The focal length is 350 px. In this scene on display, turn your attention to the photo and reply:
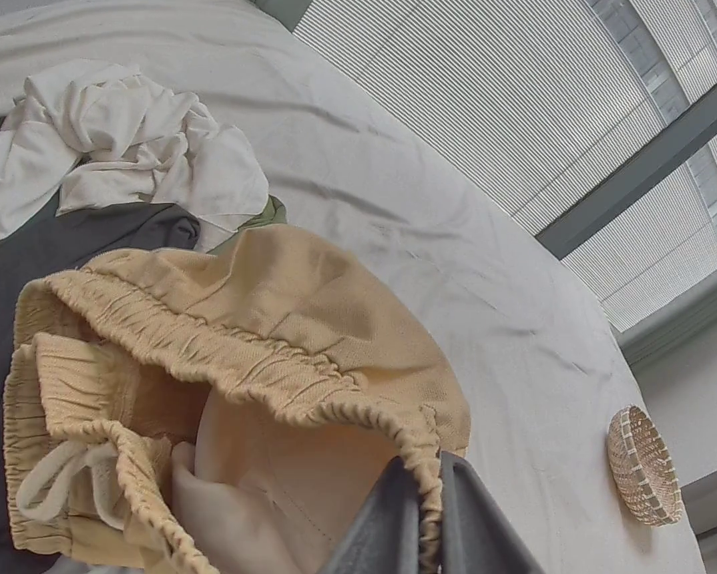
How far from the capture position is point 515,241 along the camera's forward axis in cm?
105.1

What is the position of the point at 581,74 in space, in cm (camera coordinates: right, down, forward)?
(79.2, -79.2, 96.8)

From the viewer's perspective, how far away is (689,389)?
1.34 metres

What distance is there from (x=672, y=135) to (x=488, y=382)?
4.631 ft

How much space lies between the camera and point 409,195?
0.70m

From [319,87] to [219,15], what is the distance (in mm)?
305

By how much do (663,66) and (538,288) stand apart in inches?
42.26

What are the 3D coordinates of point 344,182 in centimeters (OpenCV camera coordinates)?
(-2.5, -17.2, 56.1)

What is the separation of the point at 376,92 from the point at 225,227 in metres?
1.06

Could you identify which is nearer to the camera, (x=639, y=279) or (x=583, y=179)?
(x=583, y=179)

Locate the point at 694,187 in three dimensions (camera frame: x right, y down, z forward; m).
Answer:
(1.465, -0.442, 1.047)

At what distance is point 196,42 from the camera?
1.767 feet

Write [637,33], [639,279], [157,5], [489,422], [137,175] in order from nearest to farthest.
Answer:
[137,175] → [489,422] → [157,5] → [637,33] → [639,279]

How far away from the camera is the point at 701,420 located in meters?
1.22

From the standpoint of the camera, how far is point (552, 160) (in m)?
1.21

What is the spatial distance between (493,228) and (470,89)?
0.55m

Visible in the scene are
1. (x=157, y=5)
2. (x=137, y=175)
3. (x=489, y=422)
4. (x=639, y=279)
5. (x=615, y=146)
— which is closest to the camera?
(x=137, y=175)

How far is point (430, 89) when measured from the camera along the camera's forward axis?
1108mm

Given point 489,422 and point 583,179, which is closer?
point 489,422

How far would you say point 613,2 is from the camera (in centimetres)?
76.4

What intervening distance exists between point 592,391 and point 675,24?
1.38m

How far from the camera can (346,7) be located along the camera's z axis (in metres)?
0.96

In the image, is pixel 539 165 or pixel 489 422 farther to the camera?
pixel 539 165
